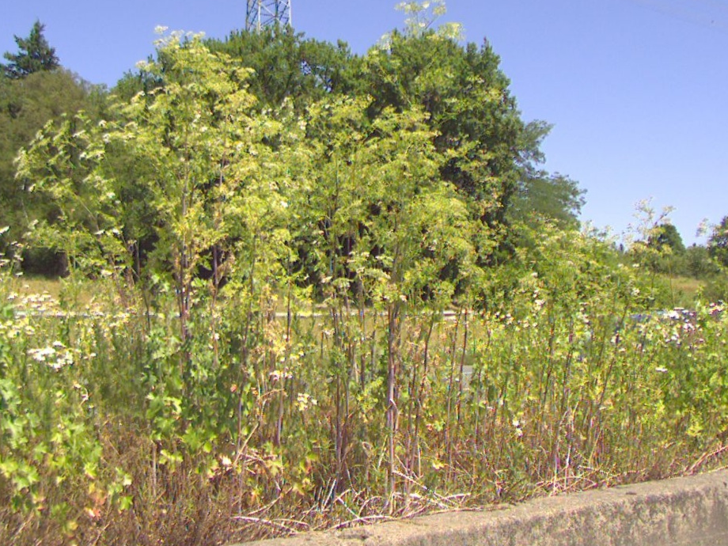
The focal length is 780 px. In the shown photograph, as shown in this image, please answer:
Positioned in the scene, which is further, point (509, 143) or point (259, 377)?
point (509, 143)

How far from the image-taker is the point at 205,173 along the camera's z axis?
2642 millimetres

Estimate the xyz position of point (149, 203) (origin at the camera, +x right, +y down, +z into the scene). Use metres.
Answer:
(-0.74, -0.23, 2.61)

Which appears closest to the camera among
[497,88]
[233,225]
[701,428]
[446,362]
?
[233,225]

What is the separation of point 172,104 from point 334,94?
768 mm

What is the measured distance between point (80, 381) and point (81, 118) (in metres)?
0.93

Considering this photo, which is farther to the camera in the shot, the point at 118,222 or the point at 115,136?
the point at 118,222

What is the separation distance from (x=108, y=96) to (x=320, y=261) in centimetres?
132

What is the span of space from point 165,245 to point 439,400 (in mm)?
1917

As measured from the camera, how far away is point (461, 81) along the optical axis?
2.88m

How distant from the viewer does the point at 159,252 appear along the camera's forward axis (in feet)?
8.81

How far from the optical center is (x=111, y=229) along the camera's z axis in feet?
10.1

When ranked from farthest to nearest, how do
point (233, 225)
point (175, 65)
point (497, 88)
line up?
point (497, 88) → point (175, 65) → point (233, 225)

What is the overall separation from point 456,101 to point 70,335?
176cm

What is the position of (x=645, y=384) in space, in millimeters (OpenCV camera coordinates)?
(1348, 529, 4049)

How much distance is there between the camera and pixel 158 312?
242cm

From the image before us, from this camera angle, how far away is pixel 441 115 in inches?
117

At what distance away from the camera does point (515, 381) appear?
369cm

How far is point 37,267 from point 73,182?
217 ft

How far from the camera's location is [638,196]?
3.80 m

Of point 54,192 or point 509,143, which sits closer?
point 54,192

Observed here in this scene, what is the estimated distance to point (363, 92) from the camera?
2834mm

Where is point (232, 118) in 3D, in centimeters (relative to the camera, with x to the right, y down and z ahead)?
(-51, -57, 296)
